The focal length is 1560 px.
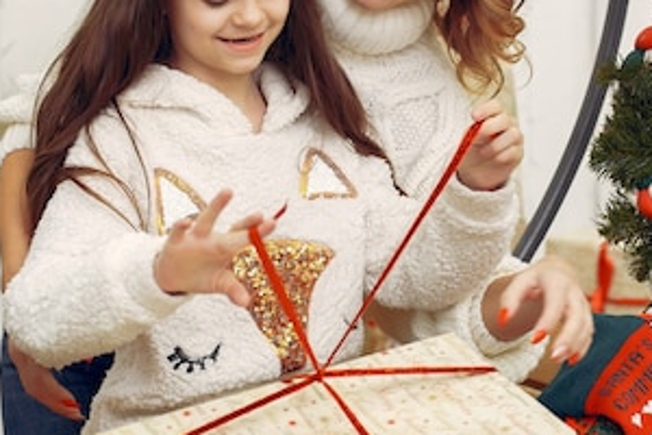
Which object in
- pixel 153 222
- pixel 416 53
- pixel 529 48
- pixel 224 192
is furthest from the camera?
pixel 529 48

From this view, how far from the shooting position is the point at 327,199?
1428 mm

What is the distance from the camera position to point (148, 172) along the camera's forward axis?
137 cm

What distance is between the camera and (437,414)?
4.00 feet

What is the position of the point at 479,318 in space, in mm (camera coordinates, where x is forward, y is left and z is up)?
(1472, -144, -95)

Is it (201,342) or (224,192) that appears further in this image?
(201,342)

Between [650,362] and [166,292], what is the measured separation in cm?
53

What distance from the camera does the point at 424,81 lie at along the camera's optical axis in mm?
1615

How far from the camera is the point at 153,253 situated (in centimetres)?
117

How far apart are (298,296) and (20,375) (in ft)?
1.40

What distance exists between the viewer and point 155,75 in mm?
1410

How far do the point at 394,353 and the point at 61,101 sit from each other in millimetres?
376

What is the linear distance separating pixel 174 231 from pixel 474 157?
0.33m

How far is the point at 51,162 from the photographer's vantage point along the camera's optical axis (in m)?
1.38

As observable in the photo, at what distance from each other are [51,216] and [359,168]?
0.31 m

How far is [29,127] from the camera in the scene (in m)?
1.61

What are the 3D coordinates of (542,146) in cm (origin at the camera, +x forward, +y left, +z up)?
(264, -37, 12)

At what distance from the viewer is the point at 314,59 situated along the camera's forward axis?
1.48 m

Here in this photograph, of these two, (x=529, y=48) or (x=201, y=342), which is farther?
(x=529, y=48)

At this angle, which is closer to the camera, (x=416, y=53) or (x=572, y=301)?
(x=572, y=301)

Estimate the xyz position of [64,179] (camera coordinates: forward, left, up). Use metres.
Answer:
(1.35, 0.23, 0.03)

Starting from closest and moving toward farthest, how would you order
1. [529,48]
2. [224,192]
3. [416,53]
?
[224,192] < [416,53] < [529,48]

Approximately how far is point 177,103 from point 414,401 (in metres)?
0.36
